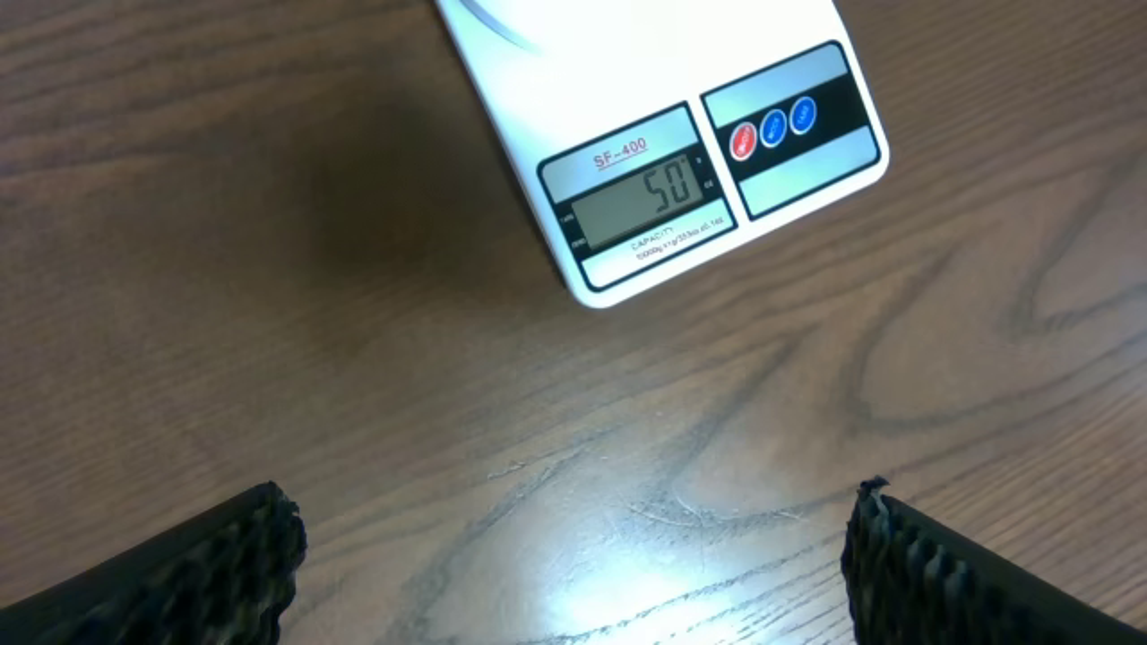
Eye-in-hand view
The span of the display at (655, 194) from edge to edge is 1.9 centimetres.
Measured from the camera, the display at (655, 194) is 23.1 centimetres away.
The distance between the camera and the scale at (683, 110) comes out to 23.2 centimetres.
